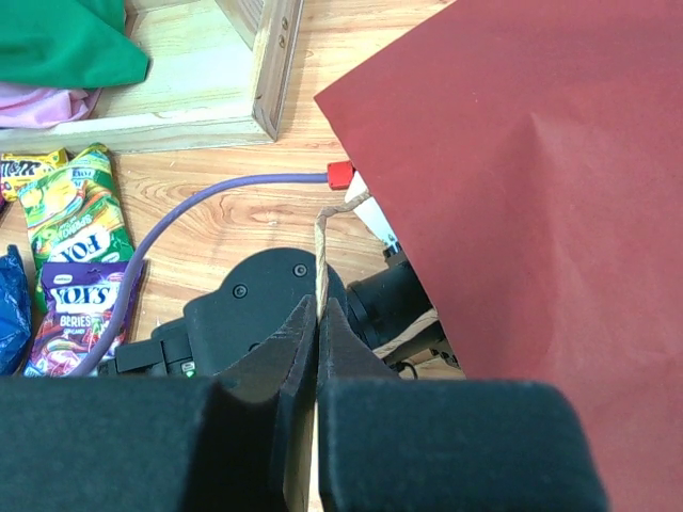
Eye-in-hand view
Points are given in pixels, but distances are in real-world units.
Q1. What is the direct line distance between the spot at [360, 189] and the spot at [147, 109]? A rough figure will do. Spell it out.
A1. Thirty-nine centimetres.

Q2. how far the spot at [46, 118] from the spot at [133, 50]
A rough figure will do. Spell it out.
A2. Fourteen centimetres.

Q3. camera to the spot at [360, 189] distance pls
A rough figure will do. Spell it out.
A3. Twenty-seven centimetres.

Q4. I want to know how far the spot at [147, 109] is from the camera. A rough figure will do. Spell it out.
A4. Fifty-two centimetres.

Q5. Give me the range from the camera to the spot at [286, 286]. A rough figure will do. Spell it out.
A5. Eighteen centimetres.

